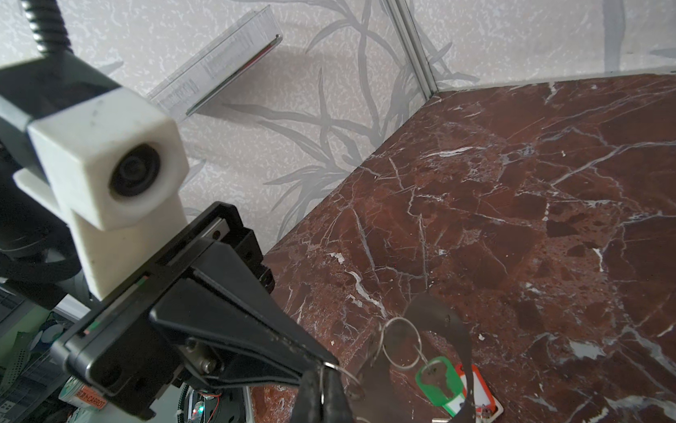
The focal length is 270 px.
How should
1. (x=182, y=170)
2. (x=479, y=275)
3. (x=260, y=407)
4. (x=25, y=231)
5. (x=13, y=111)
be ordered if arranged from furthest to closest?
1. (x=260, y=407)
2. (x=479, y=275)
3. (x=25, y=231)
4. (x=182, y=170)
5. (x=13, y=111)

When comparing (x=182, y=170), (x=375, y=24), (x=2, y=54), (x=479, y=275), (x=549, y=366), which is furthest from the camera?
(x=375, y=24)

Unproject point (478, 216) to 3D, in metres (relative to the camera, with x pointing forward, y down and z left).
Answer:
(0.405, 0.007, -0.196)

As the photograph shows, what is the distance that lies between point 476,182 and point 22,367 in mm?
2721

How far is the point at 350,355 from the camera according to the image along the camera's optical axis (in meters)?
0.358

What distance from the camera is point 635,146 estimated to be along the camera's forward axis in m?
0.353

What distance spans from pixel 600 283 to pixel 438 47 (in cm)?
62.7

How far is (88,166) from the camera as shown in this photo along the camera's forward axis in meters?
0.067

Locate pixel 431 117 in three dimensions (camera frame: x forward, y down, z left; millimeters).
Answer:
(683, -206, -217)

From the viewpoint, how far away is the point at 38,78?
73 millimetres

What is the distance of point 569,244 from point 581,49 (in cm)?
37.4

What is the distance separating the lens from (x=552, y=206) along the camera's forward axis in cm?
35.5

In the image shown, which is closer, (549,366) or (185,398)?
(549,366)

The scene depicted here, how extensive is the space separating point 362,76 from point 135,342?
75.8 centimetres

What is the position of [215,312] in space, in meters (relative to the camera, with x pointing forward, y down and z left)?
(0.113, 0.041, 0.053)

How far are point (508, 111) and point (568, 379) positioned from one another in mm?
440

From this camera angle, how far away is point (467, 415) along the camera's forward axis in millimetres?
251

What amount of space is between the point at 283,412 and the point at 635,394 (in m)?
0.345

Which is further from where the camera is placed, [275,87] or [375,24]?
[375,24]

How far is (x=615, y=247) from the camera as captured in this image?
0.949 ft

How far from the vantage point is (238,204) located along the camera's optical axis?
702mm

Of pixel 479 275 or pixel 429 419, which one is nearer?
pixel 429 419

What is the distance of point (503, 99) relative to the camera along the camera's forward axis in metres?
0.569
